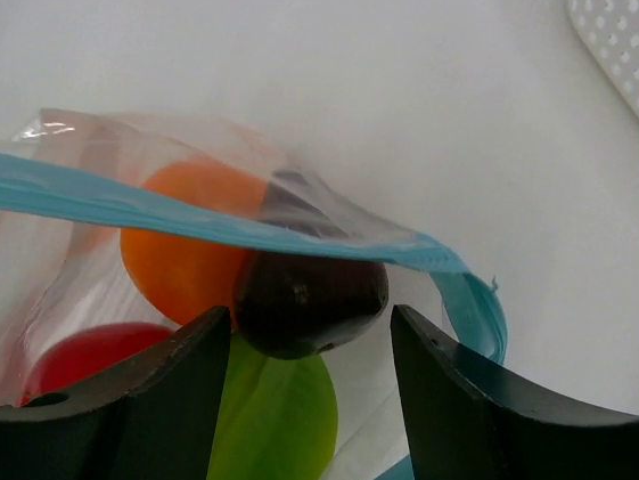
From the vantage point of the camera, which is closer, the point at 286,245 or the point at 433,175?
the point at 286,245

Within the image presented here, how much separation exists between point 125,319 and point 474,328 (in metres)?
0.182

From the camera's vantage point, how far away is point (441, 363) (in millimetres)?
95

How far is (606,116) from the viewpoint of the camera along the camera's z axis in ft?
0.820

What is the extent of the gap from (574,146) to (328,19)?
0.528 ft

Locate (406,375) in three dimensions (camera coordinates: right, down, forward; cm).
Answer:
(2.5, 3.9, 12.7)

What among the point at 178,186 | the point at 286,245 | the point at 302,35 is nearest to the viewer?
the point at 286,245

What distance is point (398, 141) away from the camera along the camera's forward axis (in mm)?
253

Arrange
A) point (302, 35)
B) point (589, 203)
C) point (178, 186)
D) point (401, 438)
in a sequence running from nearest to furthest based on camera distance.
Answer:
point (178, 186) → point (401, 438) → point (589, 203) → point (302, 35)

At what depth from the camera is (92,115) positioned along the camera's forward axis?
266 millimetres

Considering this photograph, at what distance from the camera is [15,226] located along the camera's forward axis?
9.81 inches

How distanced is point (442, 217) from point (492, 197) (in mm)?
30

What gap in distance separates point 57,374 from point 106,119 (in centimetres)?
15.4

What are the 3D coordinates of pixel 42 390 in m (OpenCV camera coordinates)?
(-0.110, 0.060, 0.174)

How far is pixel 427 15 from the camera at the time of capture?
0.889ft

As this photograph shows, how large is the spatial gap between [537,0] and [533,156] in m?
0.101

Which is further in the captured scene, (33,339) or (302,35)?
(302,35)

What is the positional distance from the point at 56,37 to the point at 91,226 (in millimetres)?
130

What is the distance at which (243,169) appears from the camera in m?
0.252

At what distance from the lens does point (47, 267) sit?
0.243m

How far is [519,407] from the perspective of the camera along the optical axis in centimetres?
7.0

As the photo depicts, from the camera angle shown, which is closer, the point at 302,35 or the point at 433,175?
the point at 433,175

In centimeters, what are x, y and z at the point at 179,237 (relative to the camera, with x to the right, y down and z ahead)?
(-5.4, -0.1, 17.3)
